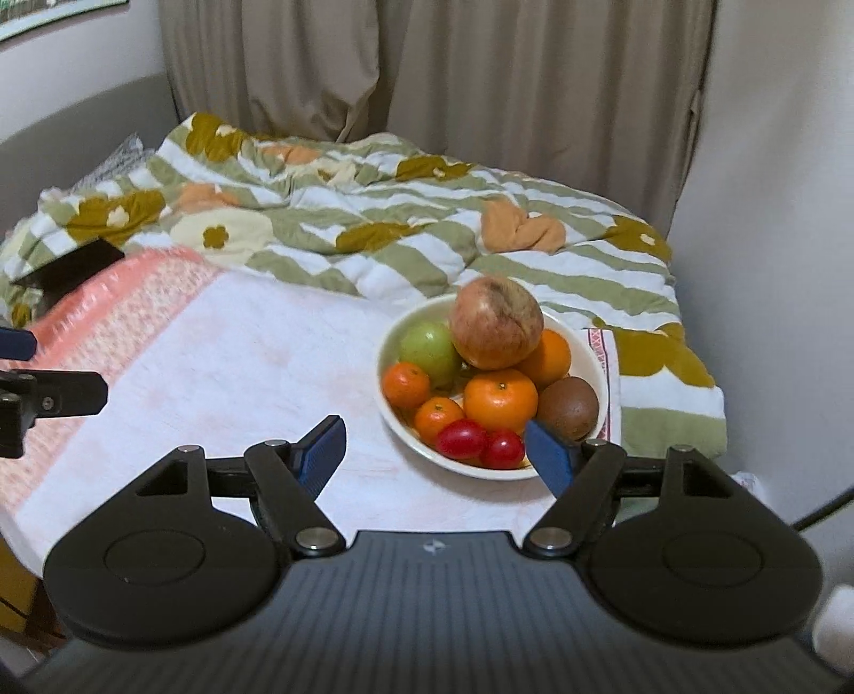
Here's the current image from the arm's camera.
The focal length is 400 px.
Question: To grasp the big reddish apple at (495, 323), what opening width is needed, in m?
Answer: Around 0.070m, I'd say.

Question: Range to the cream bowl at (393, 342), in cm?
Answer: Maybe 35.0cm.

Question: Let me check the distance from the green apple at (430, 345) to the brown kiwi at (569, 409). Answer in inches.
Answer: Roughly 4.7in in a straight line.

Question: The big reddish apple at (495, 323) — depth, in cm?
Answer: I'd estimate 26.9cm.

